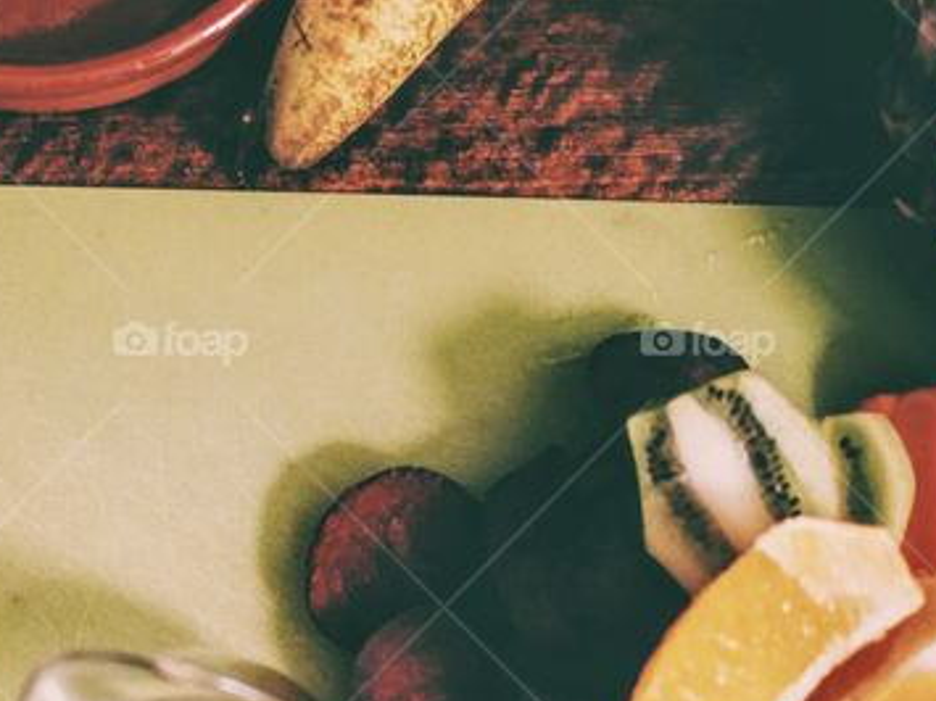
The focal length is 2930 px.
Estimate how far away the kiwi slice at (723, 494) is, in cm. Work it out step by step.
Edge pixels: (643, 541), (833, 445)
Real size ≈ 4.2 cm
Size in the image = √((833 - 643)² + (541 - 445)²) = 213 px
Distance = focal length × real size / size in the image = 2930 × 4.2 / 213 = 57.8 cm
